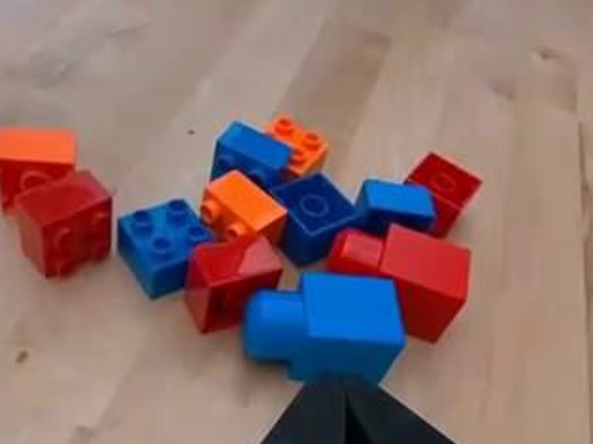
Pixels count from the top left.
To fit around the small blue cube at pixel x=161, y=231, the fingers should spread 1.4 inches.
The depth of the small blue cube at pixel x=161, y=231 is 9.9 inches.
